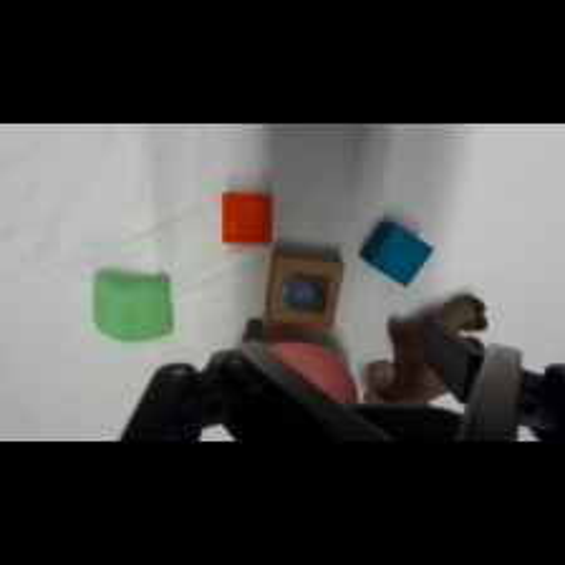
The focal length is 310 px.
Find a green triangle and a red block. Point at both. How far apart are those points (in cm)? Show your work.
Green triangle: pixel (132, 303), depth ≈ 38.0 cm
Red block: pixel (248, 218), depth ≈ 34.5 cm
Gap in the image plane ≈ 17.9 cm
Depth gap = 38.0 - 34.5 = 3.5 cm
Distance = √(gap in the image plane² + depth gap²) = √(17.9² + 3.5²) = 18.2 cm
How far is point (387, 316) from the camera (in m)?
0.435
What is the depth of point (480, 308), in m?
0.408
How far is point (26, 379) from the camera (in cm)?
44.6
